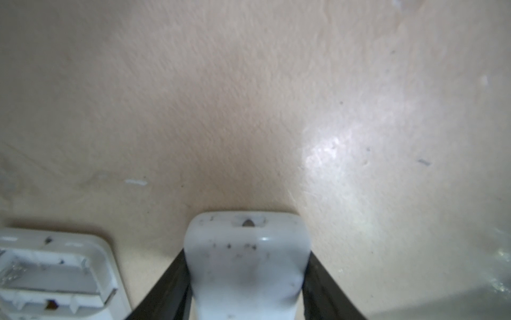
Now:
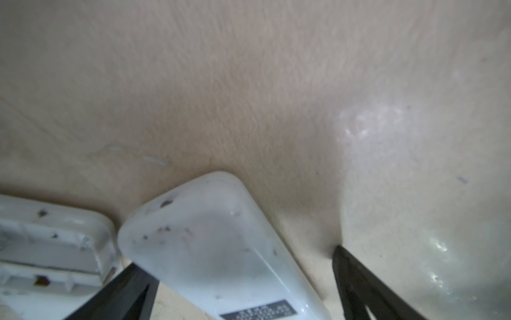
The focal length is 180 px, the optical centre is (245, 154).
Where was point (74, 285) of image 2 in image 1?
[78, 306]
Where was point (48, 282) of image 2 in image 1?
[56, 306]
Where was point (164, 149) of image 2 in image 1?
[140, 171]
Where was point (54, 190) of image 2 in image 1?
[58, 219]
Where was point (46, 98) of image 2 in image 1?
[44, 142]
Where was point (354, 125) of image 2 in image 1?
[299, 126]
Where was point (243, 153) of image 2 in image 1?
[206, 165]
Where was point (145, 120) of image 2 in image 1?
[121, 148]
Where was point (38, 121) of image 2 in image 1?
[40, 162]
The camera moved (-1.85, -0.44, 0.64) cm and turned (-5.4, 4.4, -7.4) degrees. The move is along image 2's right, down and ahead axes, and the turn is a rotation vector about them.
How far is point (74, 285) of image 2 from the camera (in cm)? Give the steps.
In image 1: (78, 306)
Lens distortion: small, but non-square pixels can throw off triangulation
Depth by eye ≈ 7.8 cm
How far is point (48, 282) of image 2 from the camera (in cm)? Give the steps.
In image 1: (56, 306)
Lens distortion: small, but non-square pixels can throw off triangulation
Depth by eye ≈ 7.4 cm
